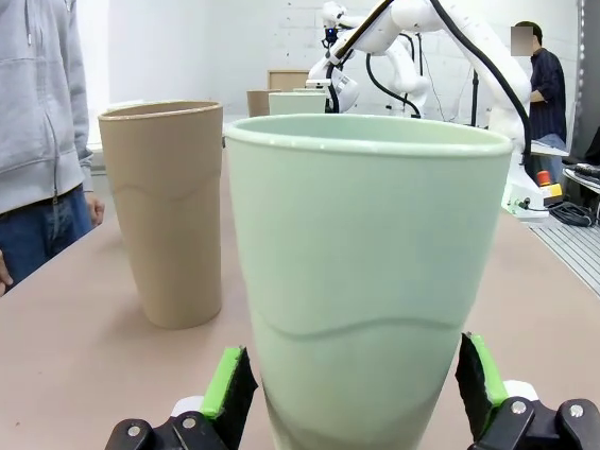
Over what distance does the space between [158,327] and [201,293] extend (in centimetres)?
4.6

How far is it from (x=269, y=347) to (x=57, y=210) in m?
0.733

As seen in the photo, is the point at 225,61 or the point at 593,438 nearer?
the point at 593,438

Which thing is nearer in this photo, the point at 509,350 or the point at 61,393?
the point at 61,393

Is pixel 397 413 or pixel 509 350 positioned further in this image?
pixel 509 350

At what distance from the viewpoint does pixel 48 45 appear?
0.581 m

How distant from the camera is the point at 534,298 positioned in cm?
30.6

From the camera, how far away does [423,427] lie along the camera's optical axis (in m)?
0.116

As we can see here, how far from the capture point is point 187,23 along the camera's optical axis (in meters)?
2.686

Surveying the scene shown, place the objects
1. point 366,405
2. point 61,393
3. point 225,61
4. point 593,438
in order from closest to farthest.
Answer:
point 593,438 < point 366,405 < point 61,393 < point 225,61

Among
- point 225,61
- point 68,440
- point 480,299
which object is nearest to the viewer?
point 68,440

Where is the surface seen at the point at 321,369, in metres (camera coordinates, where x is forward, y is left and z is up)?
(0.095, -0.005, -0.037)

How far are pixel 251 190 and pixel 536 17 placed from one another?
171.55 inches

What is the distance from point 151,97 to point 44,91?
1.868 metres

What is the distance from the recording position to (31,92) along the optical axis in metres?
0.558

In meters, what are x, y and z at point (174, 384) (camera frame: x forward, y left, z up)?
(0.223, 0.081, -0.101)

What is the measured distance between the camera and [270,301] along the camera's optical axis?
9.7 cm

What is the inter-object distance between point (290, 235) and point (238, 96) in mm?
3698

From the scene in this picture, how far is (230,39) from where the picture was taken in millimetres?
3315

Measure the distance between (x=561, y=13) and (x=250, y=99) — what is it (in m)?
4.015

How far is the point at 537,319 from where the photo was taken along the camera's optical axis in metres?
0.275

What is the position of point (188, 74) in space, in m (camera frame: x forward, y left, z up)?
(2.819, 0.887, 1.190)

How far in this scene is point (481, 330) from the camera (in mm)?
269
